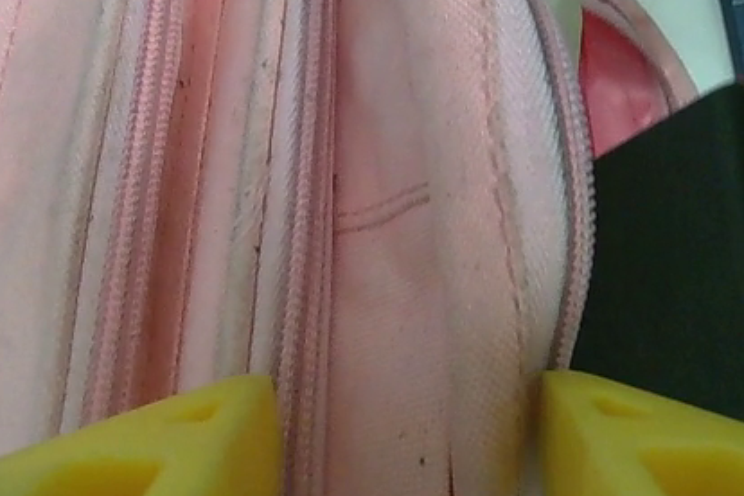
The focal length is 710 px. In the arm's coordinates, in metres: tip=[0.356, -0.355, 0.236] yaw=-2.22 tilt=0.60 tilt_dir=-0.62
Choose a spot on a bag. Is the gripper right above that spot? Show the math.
Bag: pixel (205, 101)
Going straight down, the gripper lands at: (404, 406)
Offset right in the image ≈ -0.032 m
Offset up in the image ≈ 0.046 m
Image right, in the arm's axes = (cos(yaw), sin(yaw)) = (cos(-2.22), sin(-2.22)) = (-0.605, -0.797)
Image up, in the arm's axes = (-sin(yaw), cos(yaw)) = (0.797, -0.605)
Move = offset right · image right + offset up · image up = -0.032 · (-0.605, -0.797) + 0.046 · (0.797, -0.605) = (0.056, -0.002) m
New position = tip + move = (0.356, -0.355) + (0.056, -0.002) = (0.412, -0.357) m
Distance to move = √(0.056² + (-0.002)²) = 0.056 m
Lined up (within 0.02 m)? 0.056 ≥ 0.02, so no
